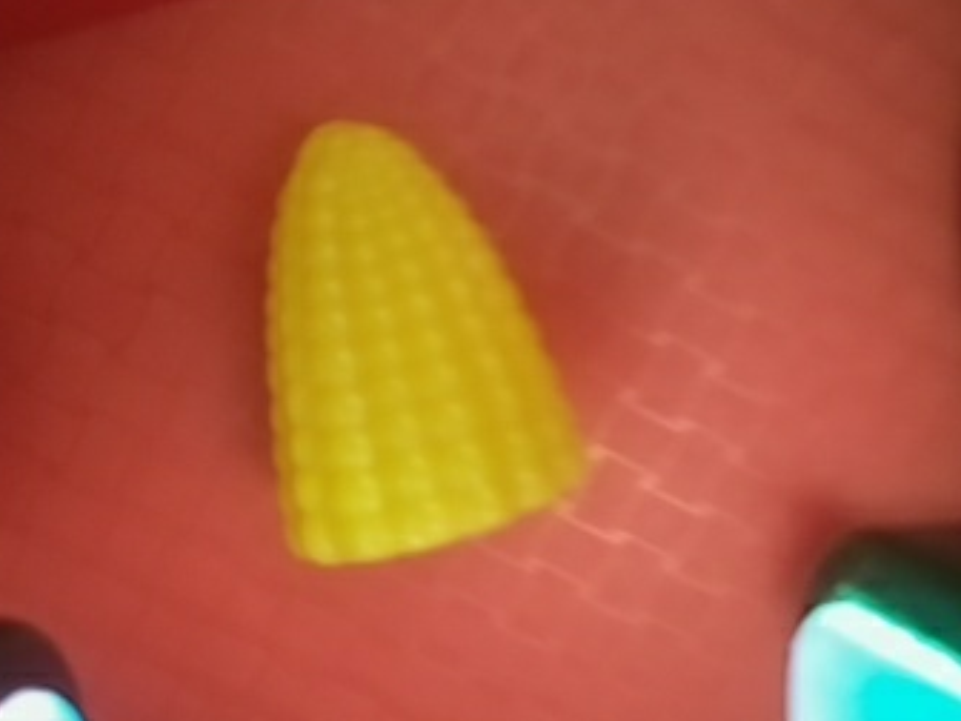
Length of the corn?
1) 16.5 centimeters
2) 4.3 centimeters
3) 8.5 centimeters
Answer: 2
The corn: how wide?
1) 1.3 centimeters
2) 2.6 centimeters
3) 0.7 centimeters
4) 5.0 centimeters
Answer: 2
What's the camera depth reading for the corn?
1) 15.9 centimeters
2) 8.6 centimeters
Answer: 2
